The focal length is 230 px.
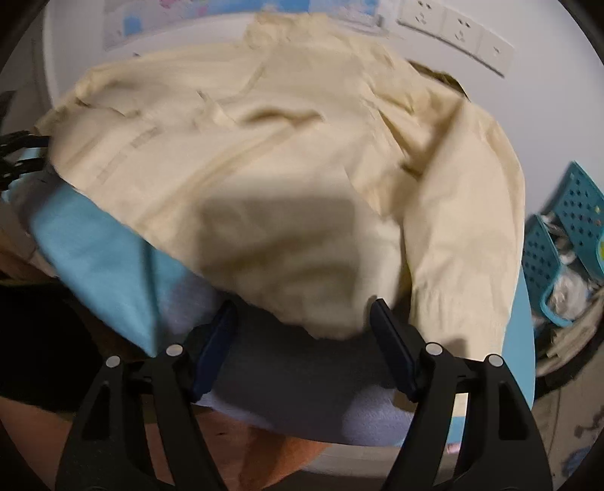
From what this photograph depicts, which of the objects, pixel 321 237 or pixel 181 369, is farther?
pixel 321 237

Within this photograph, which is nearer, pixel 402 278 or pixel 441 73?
pixel 402 278

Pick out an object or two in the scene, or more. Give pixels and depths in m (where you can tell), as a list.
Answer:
- olive-brown garment (449, 81): 0.316 m
- blue perforated basket (566, 241)

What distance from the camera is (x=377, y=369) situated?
13.1cm

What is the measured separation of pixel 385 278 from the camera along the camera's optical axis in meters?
0.113

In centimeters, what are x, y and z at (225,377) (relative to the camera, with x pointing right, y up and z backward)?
(-4.7, -7.8, -12.0)

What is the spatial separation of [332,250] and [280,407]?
97 millimetres

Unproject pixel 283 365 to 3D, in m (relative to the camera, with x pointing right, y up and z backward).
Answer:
(-0.012, -0.071, -0.129)

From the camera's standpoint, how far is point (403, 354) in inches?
2.90

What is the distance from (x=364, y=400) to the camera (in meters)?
0.121

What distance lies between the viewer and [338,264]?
0.113 m

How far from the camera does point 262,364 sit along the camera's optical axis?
0.421 feet

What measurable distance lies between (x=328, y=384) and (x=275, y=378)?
0.033 metres

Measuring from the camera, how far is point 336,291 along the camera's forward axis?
11.3 cm

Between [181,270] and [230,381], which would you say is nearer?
[230,381]

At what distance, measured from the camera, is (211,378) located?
0.243ft

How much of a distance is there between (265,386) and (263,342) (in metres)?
0.028
